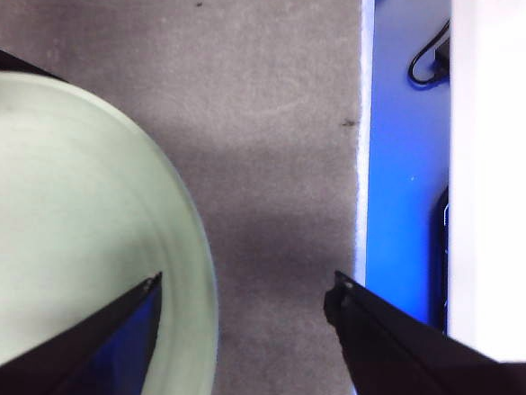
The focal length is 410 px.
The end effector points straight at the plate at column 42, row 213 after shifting 3.0 in left and 0.6 in up.
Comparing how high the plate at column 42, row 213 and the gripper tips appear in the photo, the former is higher.
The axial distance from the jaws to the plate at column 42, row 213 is 1.1 in.
